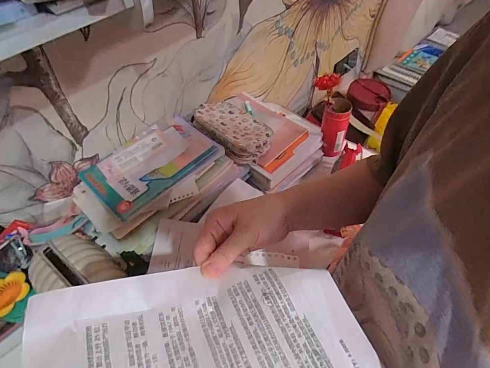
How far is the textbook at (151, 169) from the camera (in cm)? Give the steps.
Edge pixels: (99, 199), (198, 130)
True span ≈ 27.4 cm
Span in the image = √((198 - 99)² + (199 - 130)²) = 121 px
Focal length ≈ 300 px
Distance from the camera = focal length × true span / span in the image = 300 × 27.4 / 121 = 67.9 cm
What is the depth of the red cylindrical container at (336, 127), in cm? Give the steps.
Edge pixels: (340, 97), (327, 157)
True span ≈ 15.9 cm
Span in the image = √((340 - 327)² + (157 - 97)²) = 61 px
Distance from the camera = focal length × true span / span in the image = 300 × 15.9 / 61 = 78.2 cm
